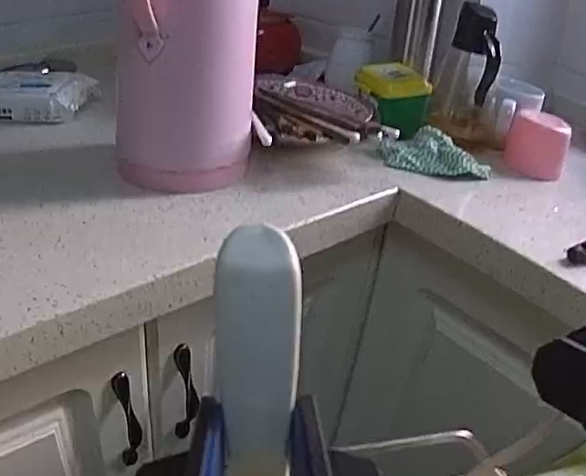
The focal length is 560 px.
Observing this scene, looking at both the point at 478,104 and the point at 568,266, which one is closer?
the point at 568,266

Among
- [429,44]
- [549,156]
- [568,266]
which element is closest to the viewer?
[568,266]

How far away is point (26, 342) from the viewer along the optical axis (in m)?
0.339

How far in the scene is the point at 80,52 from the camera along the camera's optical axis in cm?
85.7

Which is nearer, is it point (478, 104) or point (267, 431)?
point (267, 431)

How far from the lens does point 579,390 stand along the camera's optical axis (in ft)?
0.414

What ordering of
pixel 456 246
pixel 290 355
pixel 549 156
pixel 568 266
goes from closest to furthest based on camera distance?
pixel 290 355 → pixel 568 266 → pixel 456 246 → pixel 549 156

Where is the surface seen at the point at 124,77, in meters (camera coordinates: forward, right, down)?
(0.479, -0.150, -0.147)

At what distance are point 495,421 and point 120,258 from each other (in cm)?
44.3

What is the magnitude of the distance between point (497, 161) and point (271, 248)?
2.124ft

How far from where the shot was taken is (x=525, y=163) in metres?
0.664

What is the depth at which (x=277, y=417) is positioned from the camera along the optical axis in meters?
0.113

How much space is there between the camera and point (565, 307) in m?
0.462

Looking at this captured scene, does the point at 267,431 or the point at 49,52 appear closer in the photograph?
the point at 267,431

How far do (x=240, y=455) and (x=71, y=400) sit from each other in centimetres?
37.4

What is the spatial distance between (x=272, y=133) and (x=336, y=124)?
6.7cm

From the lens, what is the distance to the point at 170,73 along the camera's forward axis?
1.505 feet

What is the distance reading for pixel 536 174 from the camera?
0.661 m

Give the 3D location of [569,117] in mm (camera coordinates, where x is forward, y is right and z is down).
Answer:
(944, 514, -230)

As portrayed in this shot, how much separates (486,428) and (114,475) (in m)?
0.415

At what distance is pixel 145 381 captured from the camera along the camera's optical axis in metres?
0.484

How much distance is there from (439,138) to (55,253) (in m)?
0.439

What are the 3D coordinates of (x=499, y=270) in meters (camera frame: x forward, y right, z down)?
(0.509, 0.196, 0.029)
